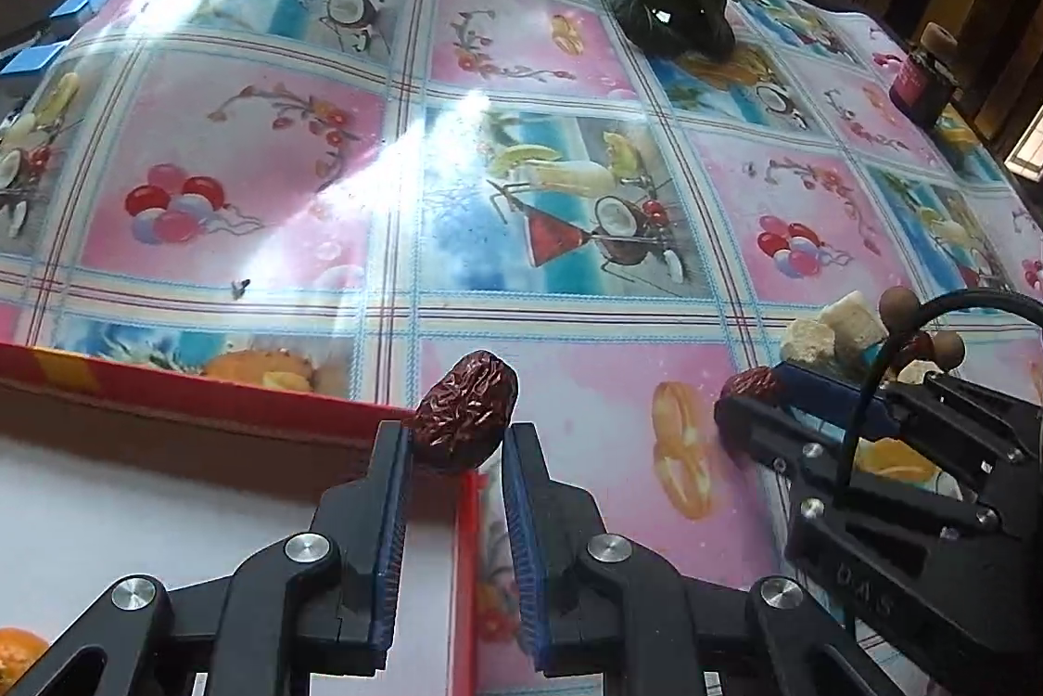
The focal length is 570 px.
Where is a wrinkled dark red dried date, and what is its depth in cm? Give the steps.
Pixel: (462, 418)
Opposite edges: (420, 461), (512, 369)
Span in the image = sqrt((512 - 420)^2 + (461 - 369)^2) = 130 px
Actual span: about 2.8 cm
Distance from the camera = focal length * actual span / span in the image = 570 * 2.8 / 130 = 12.3 cm
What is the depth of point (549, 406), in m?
0.198
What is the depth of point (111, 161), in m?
0.222
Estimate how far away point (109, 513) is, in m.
0.152
